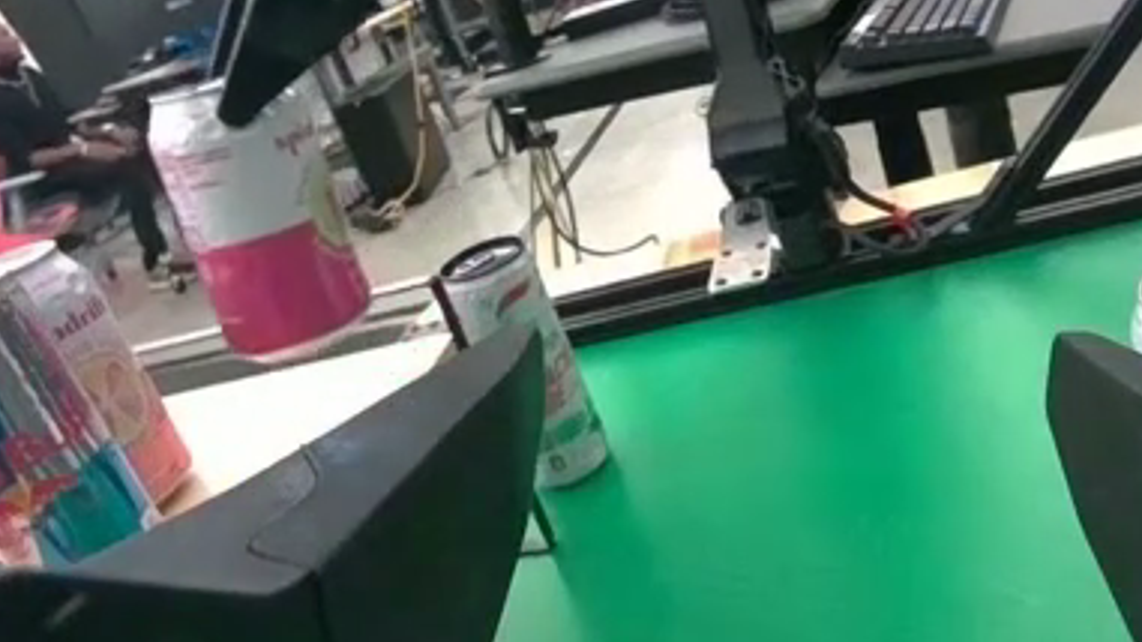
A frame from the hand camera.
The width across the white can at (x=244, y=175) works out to 6.3 cm.
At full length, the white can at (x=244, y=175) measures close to 12.7 cm.
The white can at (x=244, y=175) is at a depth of 41.5 cm.
